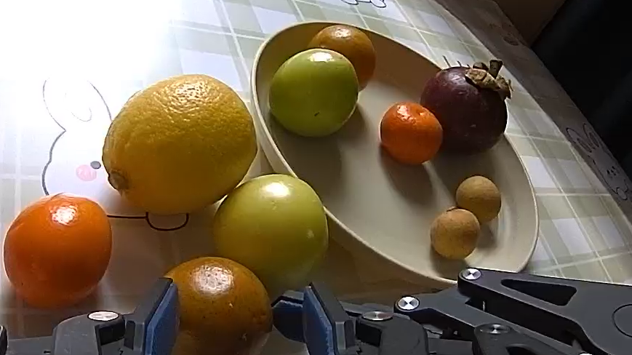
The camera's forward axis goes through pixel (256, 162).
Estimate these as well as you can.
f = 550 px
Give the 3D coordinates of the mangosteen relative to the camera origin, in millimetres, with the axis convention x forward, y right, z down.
[306, 136, -39]
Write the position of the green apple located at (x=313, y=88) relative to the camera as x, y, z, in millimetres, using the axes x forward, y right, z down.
[270, 37, -37]
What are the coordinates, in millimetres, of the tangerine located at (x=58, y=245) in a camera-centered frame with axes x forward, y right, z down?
[170, -59, 27]
